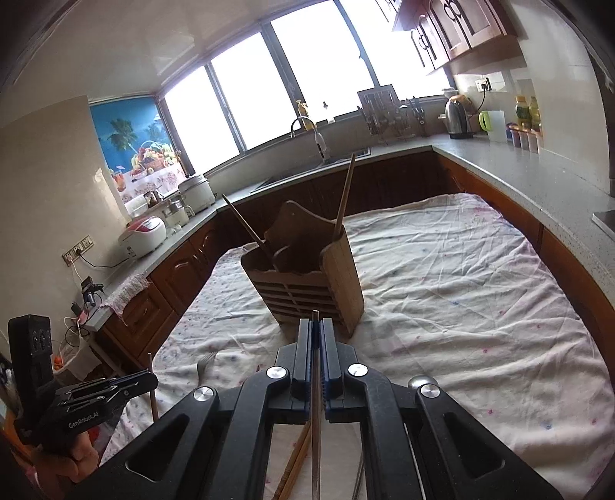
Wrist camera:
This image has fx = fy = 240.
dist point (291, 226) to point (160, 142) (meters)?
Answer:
2.388 m.
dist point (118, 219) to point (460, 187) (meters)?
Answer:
2.051 m.
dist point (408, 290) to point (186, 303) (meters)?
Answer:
1.208 m.
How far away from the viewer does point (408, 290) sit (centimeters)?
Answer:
35.5 cm.
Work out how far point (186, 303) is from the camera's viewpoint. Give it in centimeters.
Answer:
118.5 cm.
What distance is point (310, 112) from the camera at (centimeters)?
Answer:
161.5 cm.
